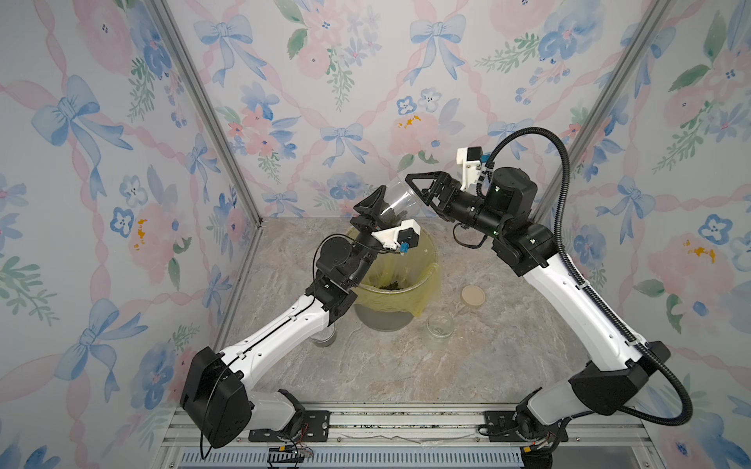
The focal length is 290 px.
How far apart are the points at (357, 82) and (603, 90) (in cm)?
72.7
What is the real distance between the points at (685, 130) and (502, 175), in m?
0.546
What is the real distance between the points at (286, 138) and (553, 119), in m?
0.872
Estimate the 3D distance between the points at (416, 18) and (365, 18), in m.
0.129
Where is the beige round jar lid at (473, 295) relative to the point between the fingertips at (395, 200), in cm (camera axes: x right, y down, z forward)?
28.4, 26.4, 35.2
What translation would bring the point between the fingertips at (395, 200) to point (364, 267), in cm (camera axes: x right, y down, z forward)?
-6.5, 14.3, -5.5
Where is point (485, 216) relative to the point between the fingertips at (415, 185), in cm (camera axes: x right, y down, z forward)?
11.4, 7.8, -9.7
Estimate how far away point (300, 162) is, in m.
1.060
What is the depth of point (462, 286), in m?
1.022
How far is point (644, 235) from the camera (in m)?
0.762
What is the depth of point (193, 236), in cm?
84.7
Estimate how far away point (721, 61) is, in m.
0.591
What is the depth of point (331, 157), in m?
1.050
